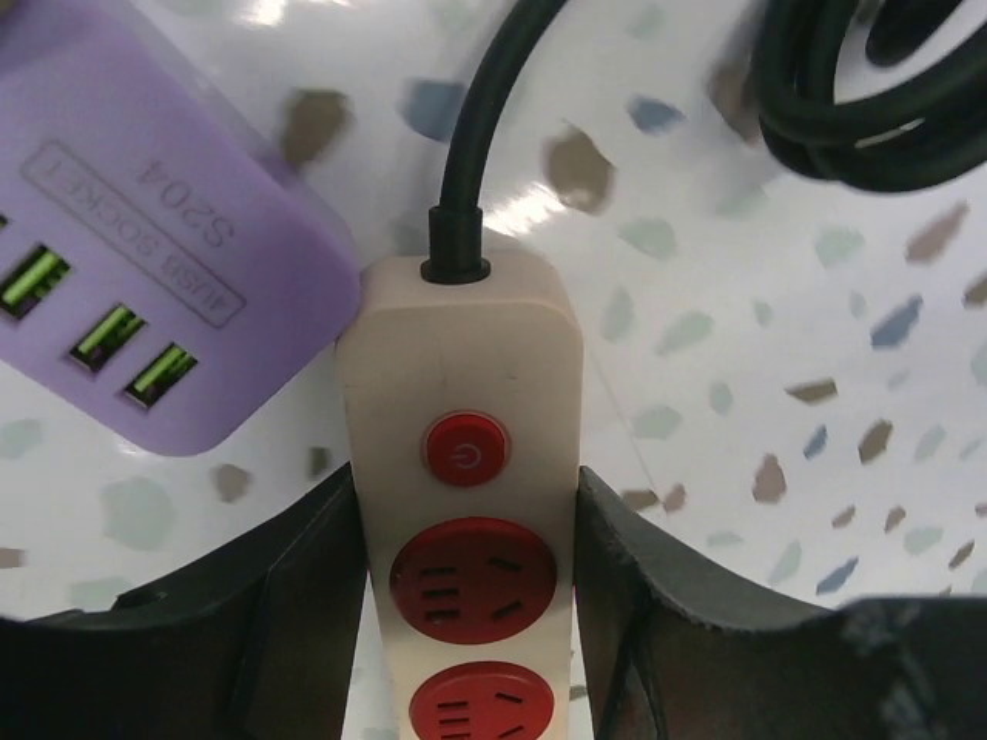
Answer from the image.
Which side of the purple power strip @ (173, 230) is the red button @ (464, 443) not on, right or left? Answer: left
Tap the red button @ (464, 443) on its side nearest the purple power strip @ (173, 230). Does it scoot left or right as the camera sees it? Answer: right
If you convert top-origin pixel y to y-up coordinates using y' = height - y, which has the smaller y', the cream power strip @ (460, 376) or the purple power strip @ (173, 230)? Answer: the cream power strip
